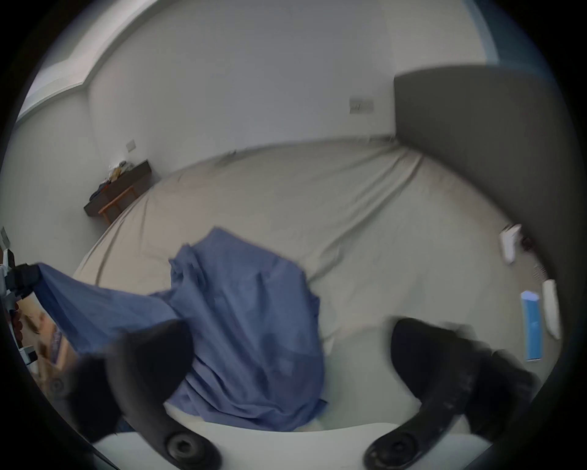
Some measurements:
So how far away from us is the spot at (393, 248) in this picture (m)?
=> Around 0.283m.
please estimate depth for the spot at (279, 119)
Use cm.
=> The camera is 105.8cm from the spot at (279, 119).
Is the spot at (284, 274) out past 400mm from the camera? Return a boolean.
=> false
